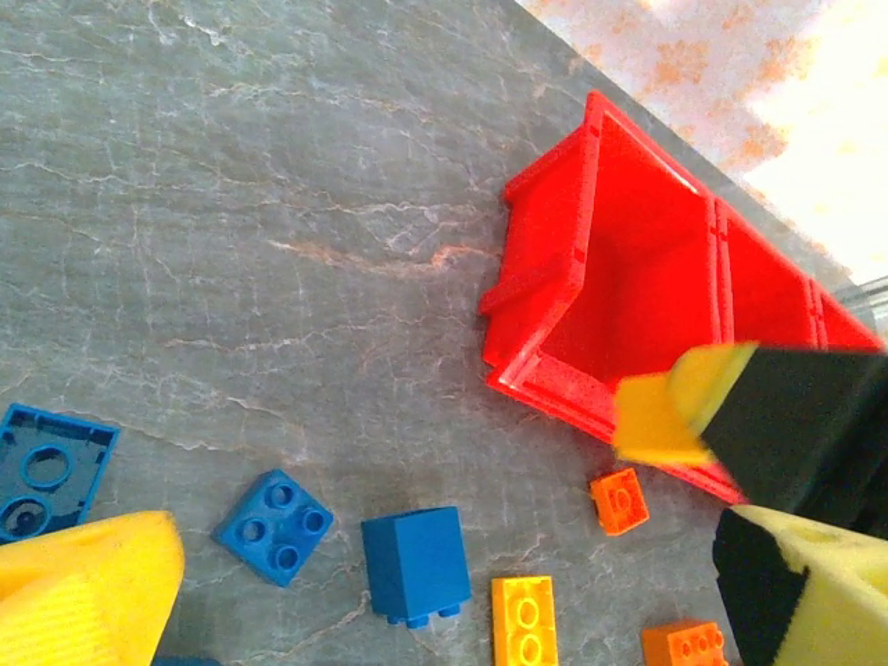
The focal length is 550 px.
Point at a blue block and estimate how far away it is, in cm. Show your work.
Pixel: (418, 569)
Opposite edges: (407, 512), (426, 623)
Apparent size = √((426 - 407)² + (623 - 512)²) = 113 px
True size ≈ 4.4 cm
Distance from the camera = focal length · true size / apparent size = 550 · 4.4 / 113 = 21.4 cm
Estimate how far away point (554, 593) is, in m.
0.291
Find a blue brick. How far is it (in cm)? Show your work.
Pixel: (275, 526)
Opposite edges: (241, 499), (309, 554)
Apparent size = √((309 - 241)² + (554 - 499)²) = 87 px
True size ≈ 3.3 cm
Distance from the camera = focal length · true size / apparent size = 550 · 3.3 / 87 = 20.9 cm
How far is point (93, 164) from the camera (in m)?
0.227
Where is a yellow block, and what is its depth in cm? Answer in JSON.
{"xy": [525, 641], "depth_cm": 25.7}
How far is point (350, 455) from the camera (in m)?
0.251
